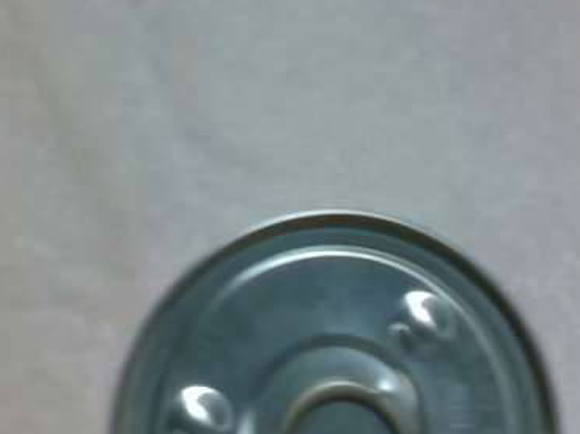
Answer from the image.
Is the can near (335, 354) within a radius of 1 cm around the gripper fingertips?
no
